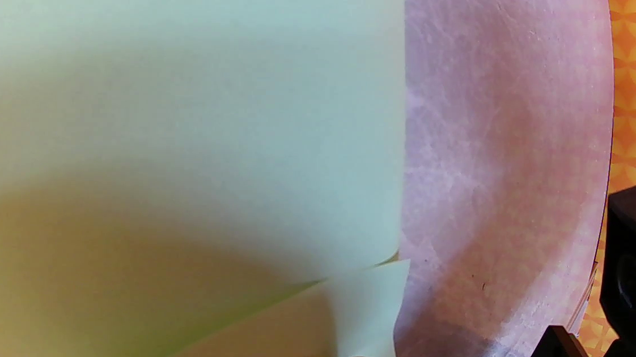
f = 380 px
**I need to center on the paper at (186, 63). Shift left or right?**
left

